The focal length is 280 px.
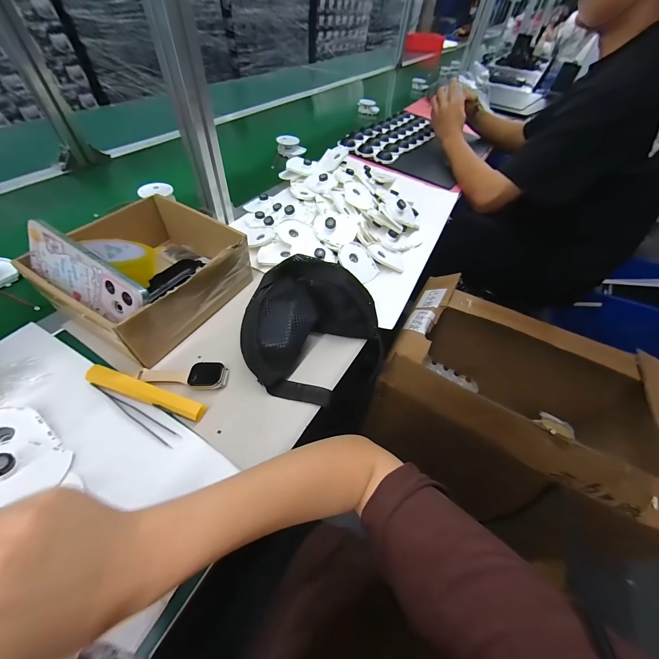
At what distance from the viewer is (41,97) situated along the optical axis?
0.580 m

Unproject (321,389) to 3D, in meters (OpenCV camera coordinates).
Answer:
(-0.010, 0.076, 0.357)

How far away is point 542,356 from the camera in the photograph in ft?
2.712

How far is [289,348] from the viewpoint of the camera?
13.55 inches

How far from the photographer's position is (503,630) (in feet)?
0.464

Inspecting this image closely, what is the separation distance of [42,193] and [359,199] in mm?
744

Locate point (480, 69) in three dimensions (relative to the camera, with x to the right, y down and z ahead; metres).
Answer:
(0.864, -1.483, 1.602)

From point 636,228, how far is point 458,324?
1.637ft

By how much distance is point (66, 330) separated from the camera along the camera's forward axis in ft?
1.253

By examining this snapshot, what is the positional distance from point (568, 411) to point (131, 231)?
1.129 meters

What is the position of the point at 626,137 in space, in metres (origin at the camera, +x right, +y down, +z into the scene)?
(0.619, -0.401, 0.585)

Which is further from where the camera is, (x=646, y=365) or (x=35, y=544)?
(x=646, y=365)

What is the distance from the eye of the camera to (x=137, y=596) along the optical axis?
14.2 centimetres

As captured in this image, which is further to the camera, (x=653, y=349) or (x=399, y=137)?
(x=653, y=349)

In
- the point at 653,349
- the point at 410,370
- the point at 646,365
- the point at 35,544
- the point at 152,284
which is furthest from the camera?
the point at 653,349

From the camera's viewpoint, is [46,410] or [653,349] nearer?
[46,410]

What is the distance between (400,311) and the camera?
44.5 centimetres

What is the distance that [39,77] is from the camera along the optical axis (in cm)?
56.1

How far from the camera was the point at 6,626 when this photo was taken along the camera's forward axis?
0.341ft

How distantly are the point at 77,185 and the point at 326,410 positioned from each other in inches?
33.07

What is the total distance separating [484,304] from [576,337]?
0.764 ft

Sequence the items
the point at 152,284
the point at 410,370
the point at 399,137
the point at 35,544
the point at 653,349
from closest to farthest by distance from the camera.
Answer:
the point at 35,544 → the point at 152,284 → the point at 410,370 → the point at 399,137 → the point at 653,349

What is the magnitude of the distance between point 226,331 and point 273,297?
98 millimetres
